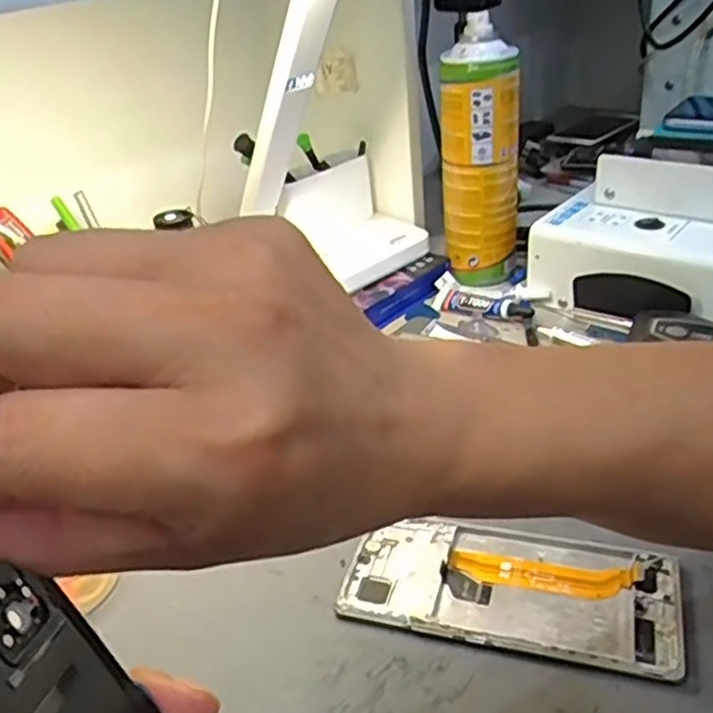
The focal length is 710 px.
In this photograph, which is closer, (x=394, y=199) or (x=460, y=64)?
(x=460, y=64)

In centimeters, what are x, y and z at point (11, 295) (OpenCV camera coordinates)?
(-6.1, -1.1, 12.8)

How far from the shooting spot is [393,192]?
695mm

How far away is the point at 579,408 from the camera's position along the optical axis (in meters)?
0.20

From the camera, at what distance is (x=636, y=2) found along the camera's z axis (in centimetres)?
93.0

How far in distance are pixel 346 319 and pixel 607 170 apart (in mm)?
512

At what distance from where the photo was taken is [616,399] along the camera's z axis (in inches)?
8.19

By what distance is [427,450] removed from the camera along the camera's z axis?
0.576ft

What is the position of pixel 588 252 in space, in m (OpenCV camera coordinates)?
(0.180, -0.081, 0.550)

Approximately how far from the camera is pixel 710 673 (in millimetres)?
304

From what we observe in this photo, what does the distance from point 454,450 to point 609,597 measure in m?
0.21

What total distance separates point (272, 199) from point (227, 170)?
4.4 cm

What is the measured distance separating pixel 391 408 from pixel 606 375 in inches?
3.13

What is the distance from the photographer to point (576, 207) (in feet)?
2.05

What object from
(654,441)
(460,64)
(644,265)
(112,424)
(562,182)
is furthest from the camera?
(562,182)

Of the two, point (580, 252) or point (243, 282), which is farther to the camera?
point (580, 252)

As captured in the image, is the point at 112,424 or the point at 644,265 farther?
the point at 644,265

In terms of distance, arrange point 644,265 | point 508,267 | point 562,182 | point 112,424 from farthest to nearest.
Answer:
point 562,182, point 508,267, point 644,265, point 112,424

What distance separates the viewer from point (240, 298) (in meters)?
0.14

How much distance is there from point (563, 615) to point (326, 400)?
247mm

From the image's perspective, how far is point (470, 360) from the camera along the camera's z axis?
0.20 meters

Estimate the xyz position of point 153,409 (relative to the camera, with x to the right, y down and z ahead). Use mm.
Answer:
(-36, 9, 126)

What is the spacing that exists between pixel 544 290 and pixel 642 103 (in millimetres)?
616
